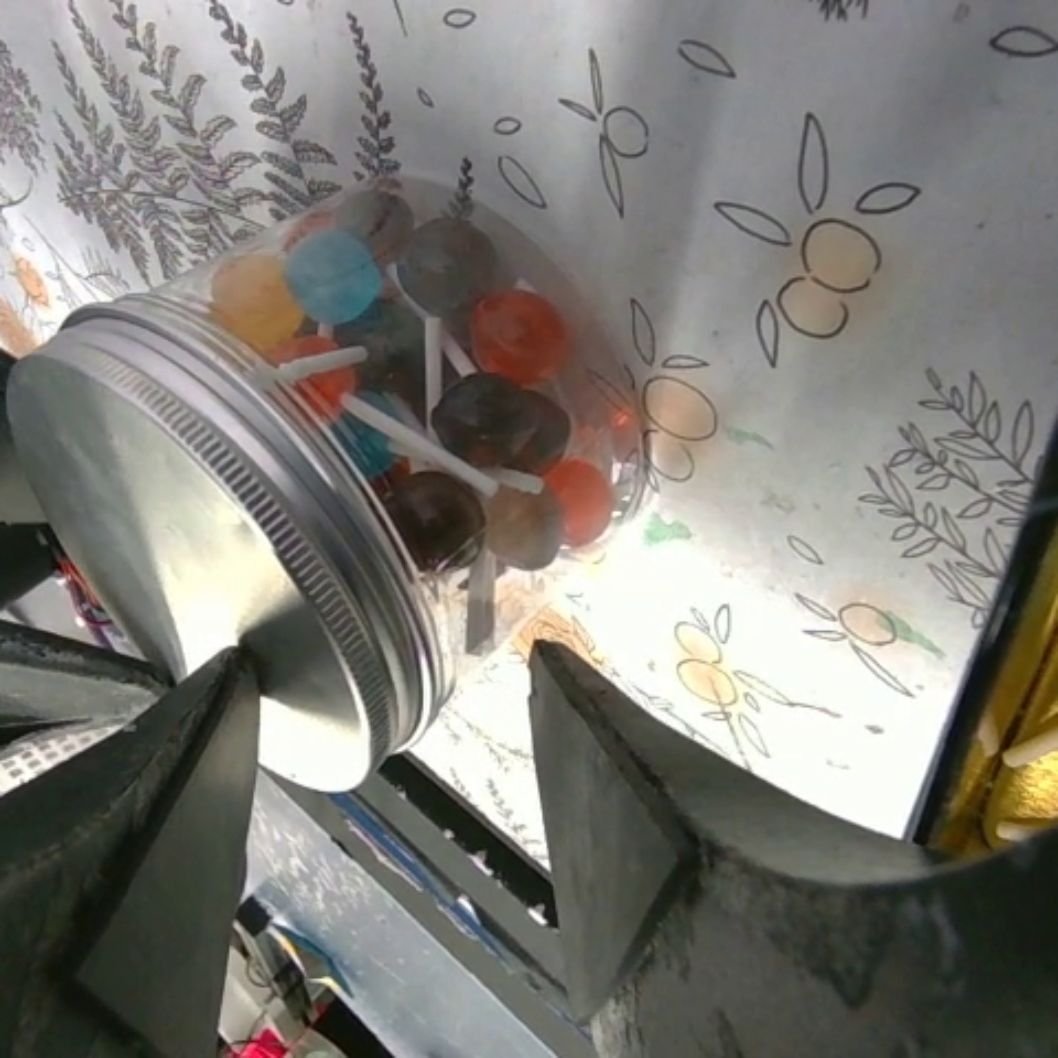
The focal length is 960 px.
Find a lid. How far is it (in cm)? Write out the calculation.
Position in the image: (225, 541)
Edge pixels: (58, 338), (405, 743)
Size in pixels = √((405 − 58)² + (743 − 338)²) = 533 px
Actual size ≈ 7.4 cm
Distance = focal length × actual size / size in pixels = 960 × 7.4 / 533 = 13.3 cm
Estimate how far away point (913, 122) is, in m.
0.10
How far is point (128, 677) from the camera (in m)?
0.17
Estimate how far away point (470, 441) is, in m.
0.13
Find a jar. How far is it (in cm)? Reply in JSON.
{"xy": [325, 428], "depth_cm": 12.1}
